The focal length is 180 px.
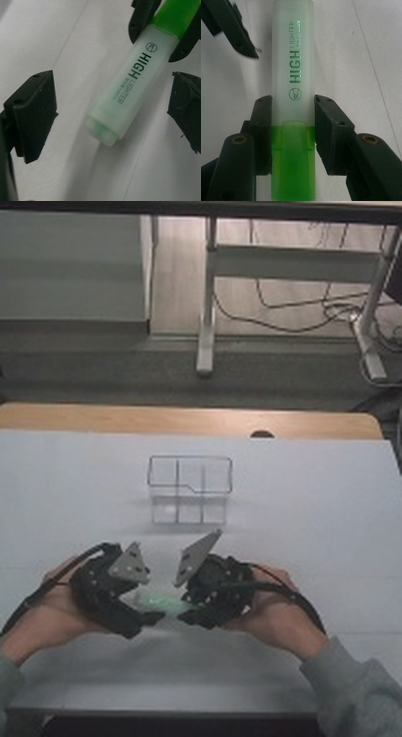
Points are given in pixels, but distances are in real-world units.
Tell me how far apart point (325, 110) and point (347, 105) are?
0.215ft

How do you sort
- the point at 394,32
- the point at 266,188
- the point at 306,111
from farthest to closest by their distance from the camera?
the point at 394,32 > the point at 266,188 > the point at 306,111

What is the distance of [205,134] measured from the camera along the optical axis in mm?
125

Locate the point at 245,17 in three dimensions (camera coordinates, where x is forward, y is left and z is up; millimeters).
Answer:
(148, 47, 70)

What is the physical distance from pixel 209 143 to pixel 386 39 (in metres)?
0.16

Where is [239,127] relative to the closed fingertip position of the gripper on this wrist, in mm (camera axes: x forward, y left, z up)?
(17, 39, -12)

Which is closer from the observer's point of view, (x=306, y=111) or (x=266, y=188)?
(x=306, y=111)

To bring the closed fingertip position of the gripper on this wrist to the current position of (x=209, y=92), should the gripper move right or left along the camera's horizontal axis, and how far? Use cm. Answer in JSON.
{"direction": "left", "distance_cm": 6.4}

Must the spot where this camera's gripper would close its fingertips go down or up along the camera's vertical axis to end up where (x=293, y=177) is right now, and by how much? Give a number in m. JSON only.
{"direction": "down", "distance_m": 0.025}

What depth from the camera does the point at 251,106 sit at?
13.4 centimetres

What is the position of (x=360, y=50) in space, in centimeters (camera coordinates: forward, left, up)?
(15.6, -4.7, 4.1)

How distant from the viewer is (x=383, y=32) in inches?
6.39

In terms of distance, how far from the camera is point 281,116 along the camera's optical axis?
83mm

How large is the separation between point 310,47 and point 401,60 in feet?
0.33

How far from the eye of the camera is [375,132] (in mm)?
143

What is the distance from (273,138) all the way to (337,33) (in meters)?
0.11

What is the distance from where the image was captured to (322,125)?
8.3cm

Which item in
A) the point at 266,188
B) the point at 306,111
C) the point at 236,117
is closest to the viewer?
the point at 306,111

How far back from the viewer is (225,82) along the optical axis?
135 mm

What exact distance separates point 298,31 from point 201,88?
8.9 centimetres

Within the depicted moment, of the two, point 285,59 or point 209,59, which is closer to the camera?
point 285,59

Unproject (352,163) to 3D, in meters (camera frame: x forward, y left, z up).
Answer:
(0.073, -0.019, -0.024)

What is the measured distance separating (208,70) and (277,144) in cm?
9.3

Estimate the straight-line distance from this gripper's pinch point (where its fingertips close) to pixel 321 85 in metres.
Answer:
0.04

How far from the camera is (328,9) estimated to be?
6.31 inches

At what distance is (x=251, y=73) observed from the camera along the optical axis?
0.457ft

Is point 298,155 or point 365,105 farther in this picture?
point 365,105
